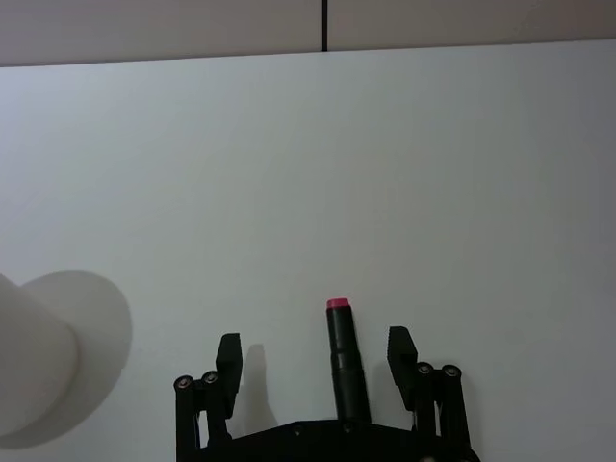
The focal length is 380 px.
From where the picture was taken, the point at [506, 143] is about 285 mm away.
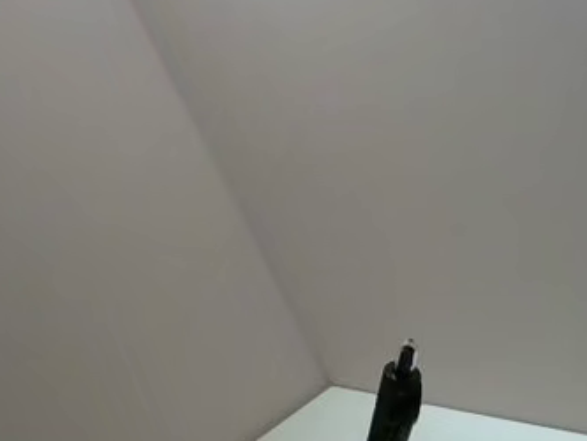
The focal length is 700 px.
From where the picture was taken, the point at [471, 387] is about 718 mm away.
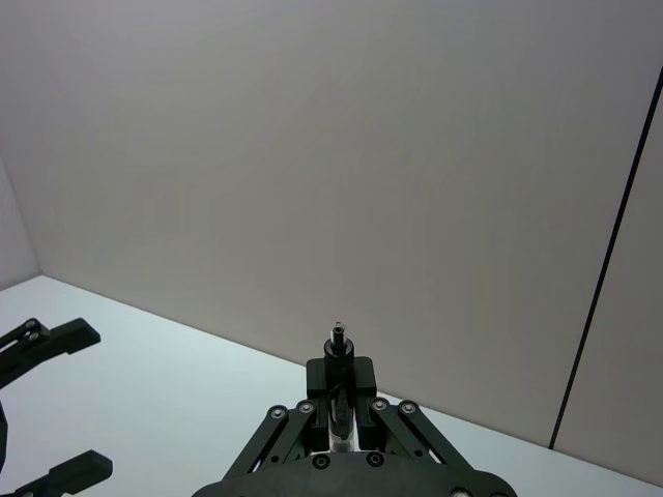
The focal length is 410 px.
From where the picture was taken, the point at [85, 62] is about 557 mm away.
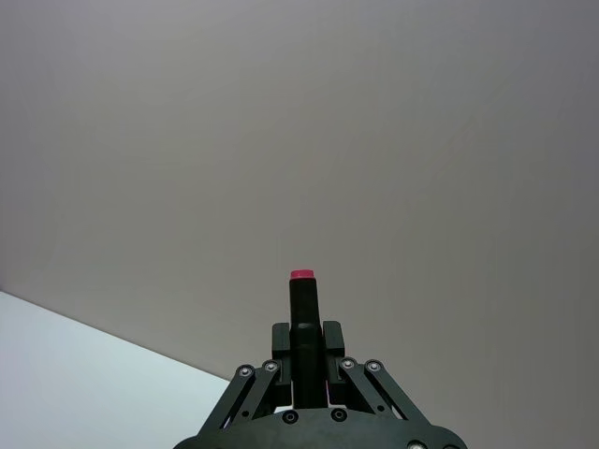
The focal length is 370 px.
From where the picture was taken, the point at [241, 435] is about 96 mm away.
